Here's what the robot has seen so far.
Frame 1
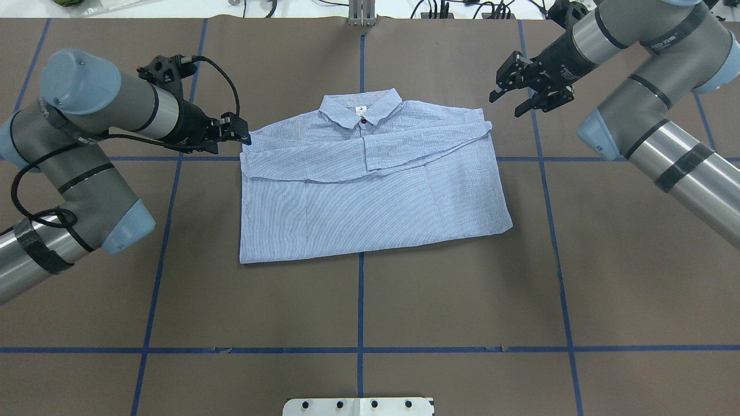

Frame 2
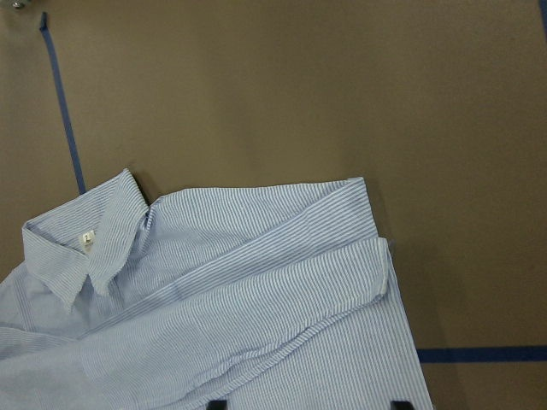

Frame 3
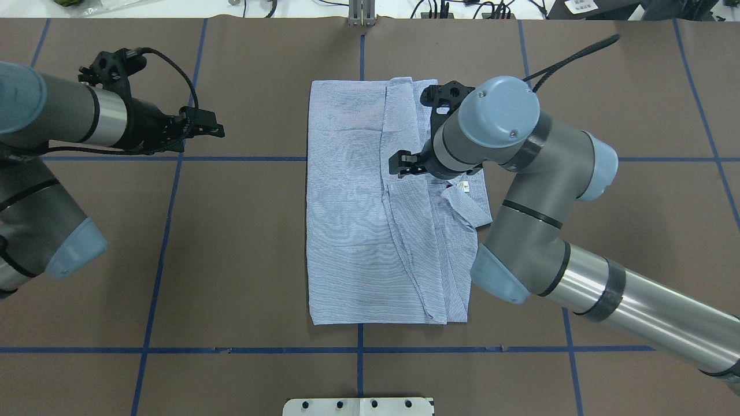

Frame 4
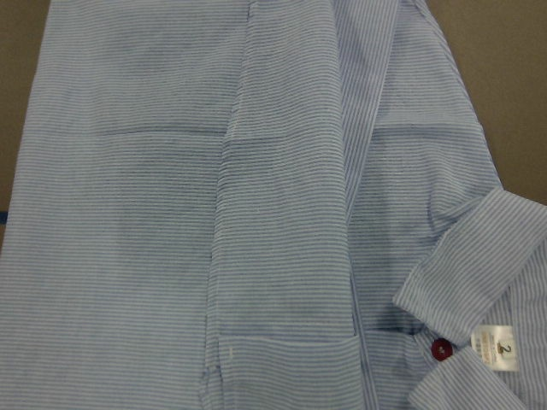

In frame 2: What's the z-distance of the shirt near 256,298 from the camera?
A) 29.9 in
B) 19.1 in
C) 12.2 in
C)
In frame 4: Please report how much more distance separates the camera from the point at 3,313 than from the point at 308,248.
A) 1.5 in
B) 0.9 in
A)
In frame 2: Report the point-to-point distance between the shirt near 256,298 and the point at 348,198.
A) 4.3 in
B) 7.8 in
A)
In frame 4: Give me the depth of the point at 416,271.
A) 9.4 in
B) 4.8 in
A)
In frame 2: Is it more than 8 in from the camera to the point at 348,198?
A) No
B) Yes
B)
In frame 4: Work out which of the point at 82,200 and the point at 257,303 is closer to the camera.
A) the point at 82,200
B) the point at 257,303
B)
